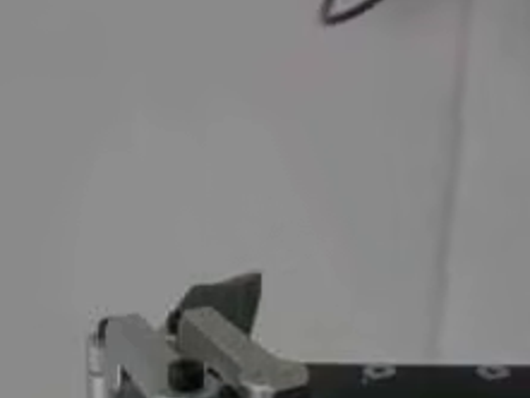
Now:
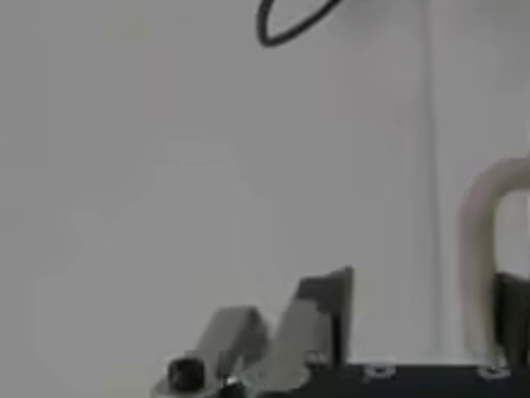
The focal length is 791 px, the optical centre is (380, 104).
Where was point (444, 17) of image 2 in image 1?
[490, 26]
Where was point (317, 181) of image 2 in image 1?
[346, 159]
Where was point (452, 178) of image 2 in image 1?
[475, 176]
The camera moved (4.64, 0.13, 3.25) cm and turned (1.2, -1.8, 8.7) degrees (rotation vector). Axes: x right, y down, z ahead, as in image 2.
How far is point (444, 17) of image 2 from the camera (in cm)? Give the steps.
Match in image 1: (490, 26)
Lens distortion: small
Corrected for the turn = (490, 26) rotated by (-1.2, 1.8, -8.7) degrees = (503, 25)
Parallax in x = 503 − 444 = 59 px
Pixels from centre = 503 − 380 = 123 px
Depth = (focal length × move right − pixels from centre × move ahead) / parallax = (791 × 4.64 − 123 × 3.25) / 59 = (3670.24 − 399.75) / 59 = 3270.49 / 59 = 55.4 cm
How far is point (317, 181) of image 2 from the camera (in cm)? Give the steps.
Match in image 1: (346, 159)
Lens distortion: small
Corrected for the turn = (346, 159) rotated by (-1.2, 1.8, -8.7) degrees = (381, 178)
Parallax in x = 381 − 317 = 64 px
Pixels from centre = 381 − 380 = 1 px
Depth = (focal length × move right − pixels from centre × move ahead) / parallax = (791 × 4.64 − 1 × 3.25) / 64 = (3670.24 − 3.25) / 64 = 3666.99 / 64 = 57.3 cm
